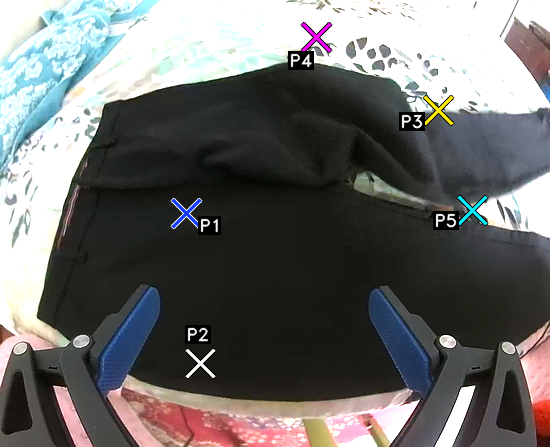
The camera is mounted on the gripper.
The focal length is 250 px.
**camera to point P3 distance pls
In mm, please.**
approx. 340 millimeters

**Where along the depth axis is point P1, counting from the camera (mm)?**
approx. 251 millimeters

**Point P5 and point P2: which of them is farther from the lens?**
point P5

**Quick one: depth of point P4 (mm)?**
approx. 400 millimeters

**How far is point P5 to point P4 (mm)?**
approx. 421 millimeters

